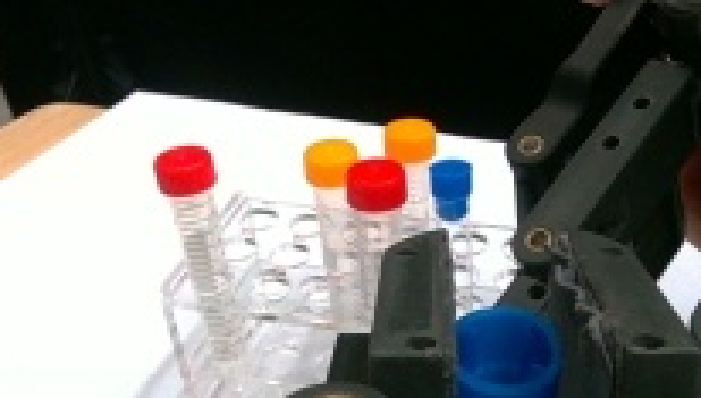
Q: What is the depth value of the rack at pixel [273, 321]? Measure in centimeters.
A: 29.6 centimeters.
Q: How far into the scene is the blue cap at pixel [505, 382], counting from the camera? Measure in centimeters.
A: 9.0 centimeters.
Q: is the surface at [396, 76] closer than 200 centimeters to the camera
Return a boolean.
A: True
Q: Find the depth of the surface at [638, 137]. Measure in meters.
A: 0.139 meters.
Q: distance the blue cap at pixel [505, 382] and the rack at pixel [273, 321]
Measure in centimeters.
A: 21.3 centimeters.
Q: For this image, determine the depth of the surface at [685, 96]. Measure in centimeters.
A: 14.4 centimeters.
